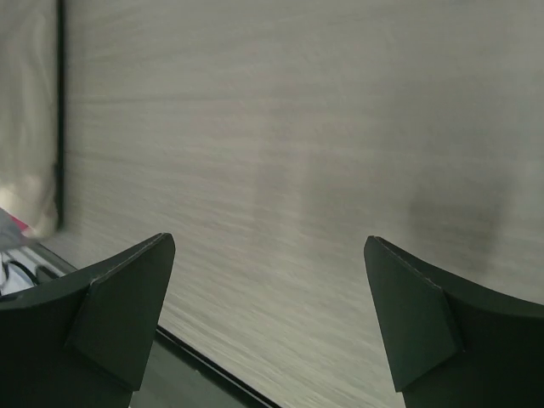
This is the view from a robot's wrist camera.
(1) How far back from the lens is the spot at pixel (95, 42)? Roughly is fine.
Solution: 0.39 m.
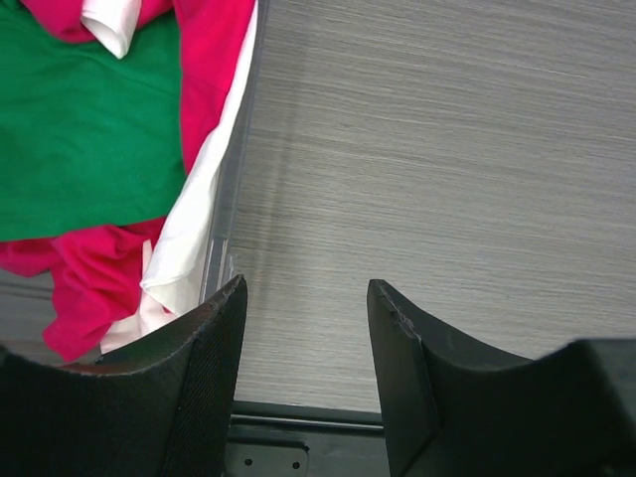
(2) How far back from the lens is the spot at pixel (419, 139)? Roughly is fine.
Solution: 0.34 m.
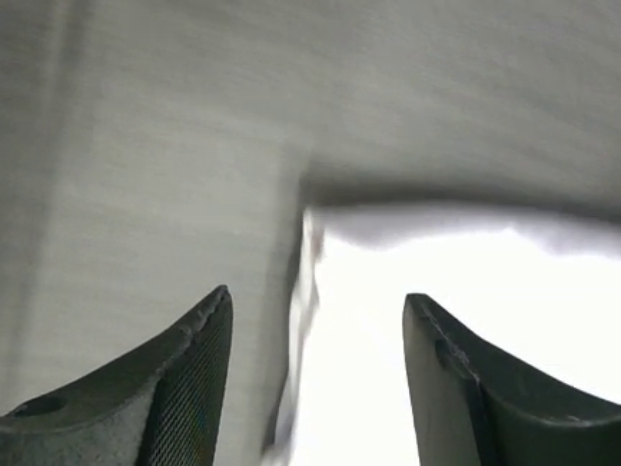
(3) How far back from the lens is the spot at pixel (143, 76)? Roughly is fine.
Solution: 0.22 m.
